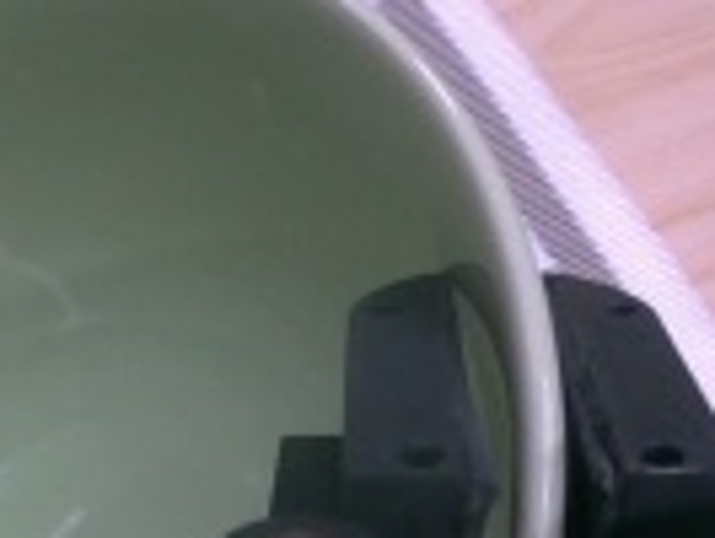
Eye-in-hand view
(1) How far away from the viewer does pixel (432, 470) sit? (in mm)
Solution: 75 mm
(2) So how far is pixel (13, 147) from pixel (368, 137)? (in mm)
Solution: 51 mm
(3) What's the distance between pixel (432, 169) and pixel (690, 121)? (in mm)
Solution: 188 mm
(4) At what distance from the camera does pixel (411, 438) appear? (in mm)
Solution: 78 mm
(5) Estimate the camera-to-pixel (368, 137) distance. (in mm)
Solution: 111 mm
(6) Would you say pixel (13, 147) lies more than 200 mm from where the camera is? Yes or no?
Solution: no
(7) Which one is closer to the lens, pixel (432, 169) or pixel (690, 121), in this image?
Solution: pixel (432, 169)
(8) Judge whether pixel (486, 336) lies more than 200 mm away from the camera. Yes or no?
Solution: no
